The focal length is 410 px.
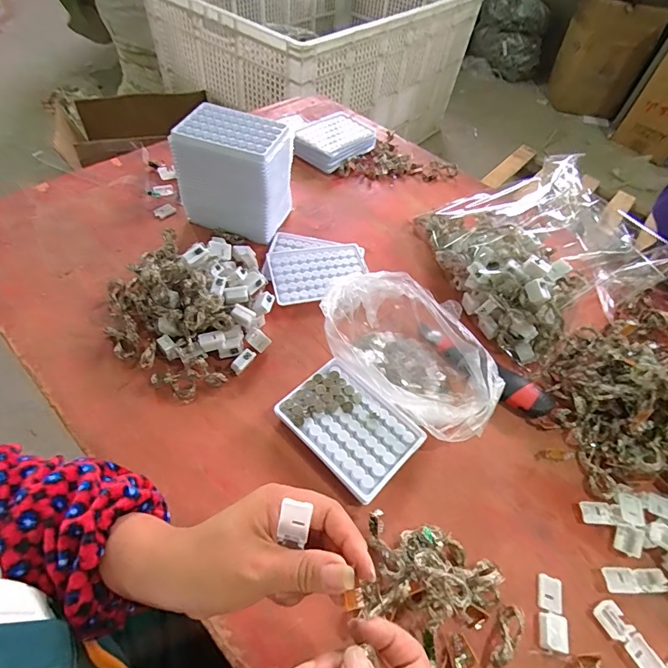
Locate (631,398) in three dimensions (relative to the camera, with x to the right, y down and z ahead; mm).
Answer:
(317, 69, 433)

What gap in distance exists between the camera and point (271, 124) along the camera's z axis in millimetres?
517

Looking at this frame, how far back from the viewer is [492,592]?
13.81 inches

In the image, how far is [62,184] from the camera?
60.4cm

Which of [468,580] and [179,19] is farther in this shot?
[179,19]

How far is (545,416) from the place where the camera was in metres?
0.460

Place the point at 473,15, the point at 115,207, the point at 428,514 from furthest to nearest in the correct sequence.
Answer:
1. the point at 473,15
2. the point at 115,207
3. the point at 428,514

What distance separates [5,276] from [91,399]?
21.9cm

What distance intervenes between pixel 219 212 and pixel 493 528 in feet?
1.617

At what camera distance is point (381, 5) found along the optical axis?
5.885 ft

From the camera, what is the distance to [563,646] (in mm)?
331

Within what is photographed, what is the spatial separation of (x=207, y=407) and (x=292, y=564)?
8.77 inches

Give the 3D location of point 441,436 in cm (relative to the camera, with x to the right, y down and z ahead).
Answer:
(10.7, 10.2, 40.5)

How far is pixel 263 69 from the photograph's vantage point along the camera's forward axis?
113.6cm

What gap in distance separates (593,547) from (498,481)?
10.0 cm

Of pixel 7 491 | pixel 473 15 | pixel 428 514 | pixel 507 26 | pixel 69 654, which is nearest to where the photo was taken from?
pixel 69 654

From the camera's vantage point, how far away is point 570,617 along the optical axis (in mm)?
347

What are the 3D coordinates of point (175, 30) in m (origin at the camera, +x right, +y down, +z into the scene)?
(-0.489, -0.934, 1.253)

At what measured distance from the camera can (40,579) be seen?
0.260 metres

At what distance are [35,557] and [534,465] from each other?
436 mm

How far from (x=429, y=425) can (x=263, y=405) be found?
174 millimetres

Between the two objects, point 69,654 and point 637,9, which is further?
point 637,9

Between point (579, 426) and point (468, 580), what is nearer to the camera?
point (468, 580)
